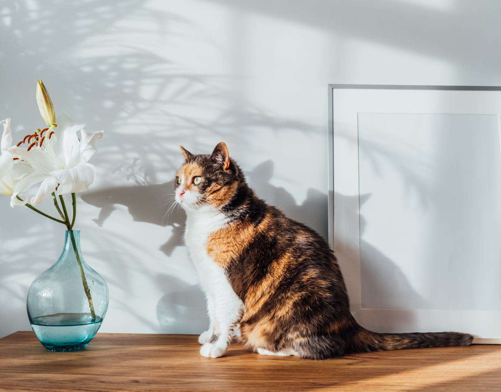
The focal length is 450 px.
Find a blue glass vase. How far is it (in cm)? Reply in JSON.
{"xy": [67, 300], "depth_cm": 75.0}
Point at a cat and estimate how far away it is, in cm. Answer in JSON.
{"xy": [270, 273], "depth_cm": 73.6}
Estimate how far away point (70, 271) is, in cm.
76.7
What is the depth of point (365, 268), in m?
0.852
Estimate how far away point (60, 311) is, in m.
0.749
